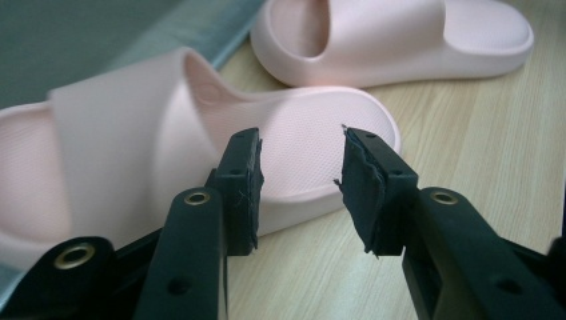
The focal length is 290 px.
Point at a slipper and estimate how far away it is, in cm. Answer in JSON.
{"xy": [358, 43], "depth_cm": 21.2}
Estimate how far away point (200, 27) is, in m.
0.266
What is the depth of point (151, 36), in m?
0.256
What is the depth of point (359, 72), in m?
0.230
